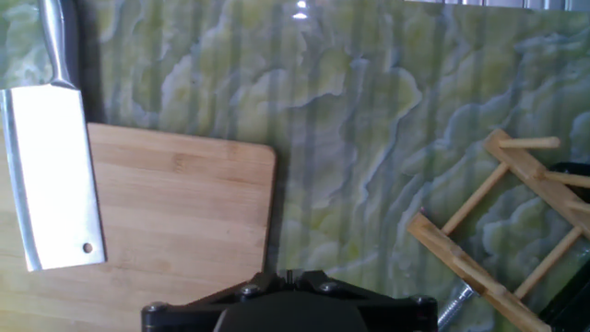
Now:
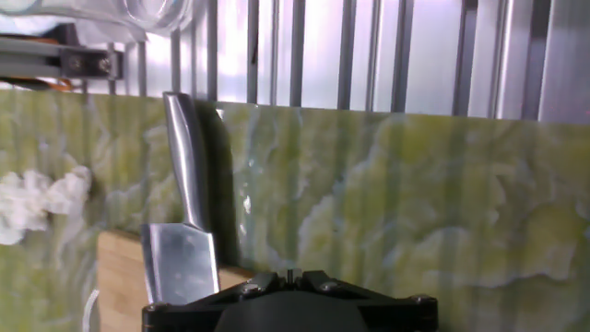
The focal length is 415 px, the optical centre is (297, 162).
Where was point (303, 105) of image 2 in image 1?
out of view
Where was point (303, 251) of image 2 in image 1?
[166, 103]
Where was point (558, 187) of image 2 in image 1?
[335, 37]
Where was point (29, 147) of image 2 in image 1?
out of view
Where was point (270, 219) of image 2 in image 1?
[136, 80]
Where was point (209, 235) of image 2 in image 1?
[78, 93]
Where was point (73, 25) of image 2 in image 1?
out of view
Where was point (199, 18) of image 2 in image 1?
out of view
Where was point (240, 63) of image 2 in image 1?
out of view
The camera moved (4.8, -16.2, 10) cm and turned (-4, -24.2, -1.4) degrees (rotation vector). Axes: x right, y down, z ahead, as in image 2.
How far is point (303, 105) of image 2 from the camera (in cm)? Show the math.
In image 1: out of view, so can't triangulate
Depth by eye ≈ 31.9 cm
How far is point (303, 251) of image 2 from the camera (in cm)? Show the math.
In image 1: (166, 103)
Lens distortion: small
Corrected for the turn = (166, 103) rotated by (4, 24.2, 1.4) degrees = (347, 75)
Disparity in y = 75 - 251 = -176 px
Pixels from centre = 75 - 162 = -87 px
Depth = (focal length * move down - pixels from centre * move ahead) / disparity = (415 * (-16.2) - (-87) * 10) / (-176) = (-6723 - (-870)) / (-176) = -5853 / (-176) = 33.3 cm
